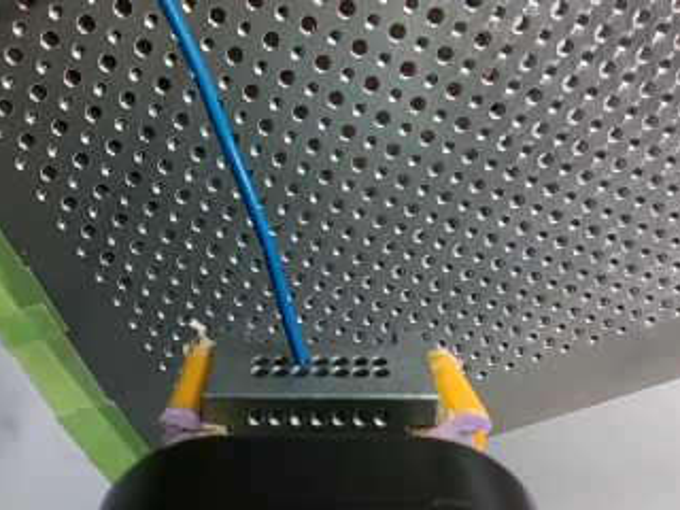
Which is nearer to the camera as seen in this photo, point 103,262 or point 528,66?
point 528,66

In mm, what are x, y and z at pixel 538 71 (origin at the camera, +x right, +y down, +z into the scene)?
(105, -97, 348)

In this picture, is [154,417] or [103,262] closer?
[103,262]

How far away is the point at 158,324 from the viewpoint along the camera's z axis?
40.9 cm

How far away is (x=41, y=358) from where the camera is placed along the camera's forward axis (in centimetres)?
41.3

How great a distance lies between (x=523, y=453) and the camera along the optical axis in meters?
0.520

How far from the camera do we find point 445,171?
14.68 inches

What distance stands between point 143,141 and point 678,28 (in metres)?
0.287

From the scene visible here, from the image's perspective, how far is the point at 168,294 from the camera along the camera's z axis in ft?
1.315

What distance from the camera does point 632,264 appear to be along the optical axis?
424 mm

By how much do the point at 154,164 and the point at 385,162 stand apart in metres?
0.129

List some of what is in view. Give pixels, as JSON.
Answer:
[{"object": "dark connector block", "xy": [321, 383]}, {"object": "cable", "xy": [241, 175]}]

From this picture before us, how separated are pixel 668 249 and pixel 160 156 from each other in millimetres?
320

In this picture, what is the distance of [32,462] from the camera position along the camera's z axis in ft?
1.529

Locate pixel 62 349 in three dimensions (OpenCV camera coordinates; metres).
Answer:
(-0.182, 0.062, 0.412)

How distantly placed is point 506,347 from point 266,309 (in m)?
0.171

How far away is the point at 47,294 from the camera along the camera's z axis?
0.388 meters

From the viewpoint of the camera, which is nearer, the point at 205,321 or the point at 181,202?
the point at 181,202
